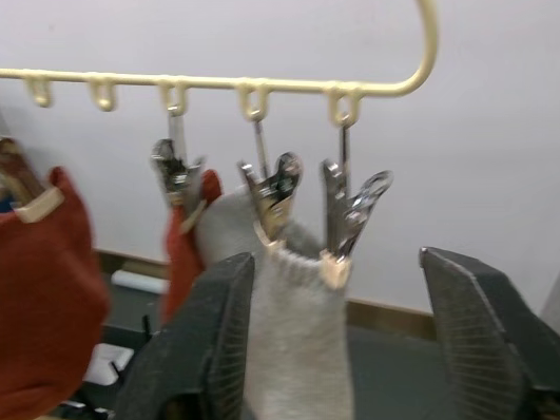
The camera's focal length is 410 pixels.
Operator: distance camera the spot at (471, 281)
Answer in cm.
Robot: 7.5 centimeters.
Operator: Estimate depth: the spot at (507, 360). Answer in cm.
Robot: 6.2 centimeters.
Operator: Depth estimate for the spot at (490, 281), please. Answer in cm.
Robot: 7.5 centimeters.
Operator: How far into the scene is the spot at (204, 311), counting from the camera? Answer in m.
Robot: 0.073 meters.
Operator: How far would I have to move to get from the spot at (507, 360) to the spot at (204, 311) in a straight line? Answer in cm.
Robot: 5.1 centimeters.
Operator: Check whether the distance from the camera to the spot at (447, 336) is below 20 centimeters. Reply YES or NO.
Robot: YES.
